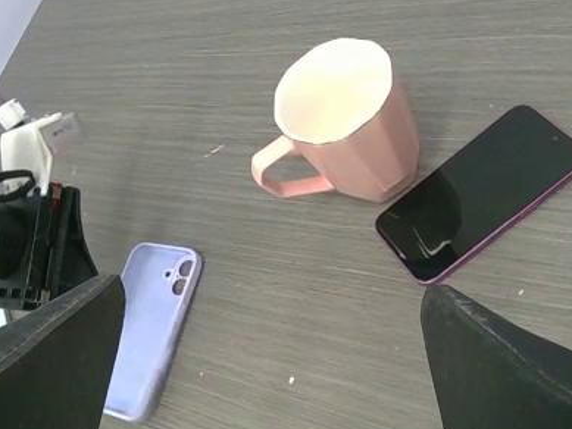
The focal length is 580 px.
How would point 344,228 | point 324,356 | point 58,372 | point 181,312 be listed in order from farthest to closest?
point 181,312 > point 344,228 > point 324,356 > point 58,372

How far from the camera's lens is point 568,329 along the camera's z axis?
35.8 cm

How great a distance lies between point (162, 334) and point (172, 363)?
0.093 feet

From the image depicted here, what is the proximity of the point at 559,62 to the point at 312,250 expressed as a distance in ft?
0.777

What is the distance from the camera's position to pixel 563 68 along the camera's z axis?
435 millimetres

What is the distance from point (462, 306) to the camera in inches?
4.71

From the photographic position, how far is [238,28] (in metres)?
0.618

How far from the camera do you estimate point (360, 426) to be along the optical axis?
0.387 m

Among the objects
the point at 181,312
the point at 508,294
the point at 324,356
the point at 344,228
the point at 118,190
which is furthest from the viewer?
the point at 118,190

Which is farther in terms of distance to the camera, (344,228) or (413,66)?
(413,66)

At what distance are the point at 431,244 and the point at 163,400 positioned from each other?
24.6 centimetres

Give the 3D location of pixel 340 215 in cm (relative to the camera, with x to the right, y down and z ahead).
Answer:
(4.4, 0.1, 46.5)

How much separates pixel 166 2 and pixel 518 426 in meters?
0.697

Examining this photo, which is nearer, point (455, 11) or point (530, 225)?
point (530, 225)

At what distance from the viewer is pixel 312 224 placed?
0.473 metres

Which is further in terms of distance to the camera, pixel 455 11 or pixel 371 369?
pixel 455 11

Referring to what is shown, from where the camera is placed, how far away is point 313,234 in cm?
46.8

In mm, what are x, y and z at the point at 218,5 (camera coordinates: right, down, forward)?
(-76, -236, 651)

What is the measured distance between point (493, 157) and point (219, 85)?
0.293 m

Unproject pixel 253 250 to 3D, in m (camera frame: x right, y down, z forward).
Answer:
(-0.027, 0.031, 0.487)

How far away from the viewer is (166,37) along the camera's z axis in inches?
26.25

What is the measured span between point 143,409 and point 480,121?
13.90 inches

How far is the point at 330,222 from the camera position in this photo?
0.466m
